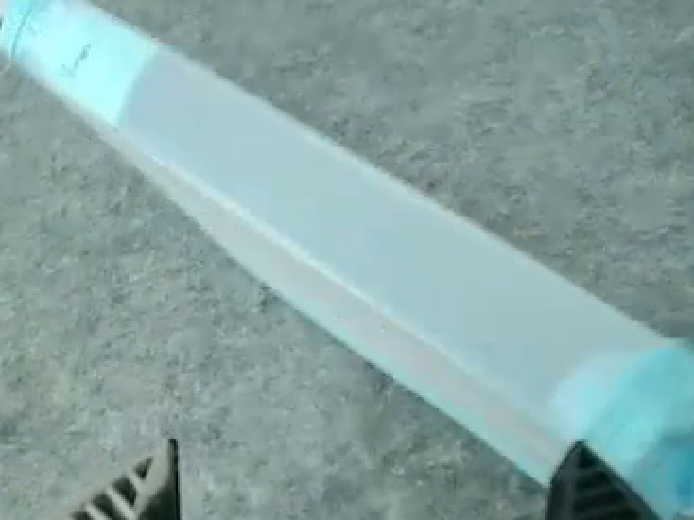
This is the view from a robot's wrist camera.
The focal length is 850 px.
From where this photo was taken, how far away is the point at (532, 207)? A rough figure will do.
11 inches, roughly.

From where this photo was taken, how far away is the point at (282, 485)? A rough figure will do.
10 inches, roughly.

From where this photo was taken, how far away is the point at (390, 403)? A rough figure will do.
10 inches, roughly.

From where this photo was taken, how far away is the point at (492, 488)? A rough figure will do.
10 inches, roughly.

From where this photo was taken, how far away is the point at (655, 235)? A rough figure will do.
11 inches, roughly.

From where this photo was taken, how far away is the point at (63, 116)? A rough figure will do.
14 inches, roughly.

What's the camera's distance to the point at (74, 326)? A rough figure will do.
It's about 12 inches away.

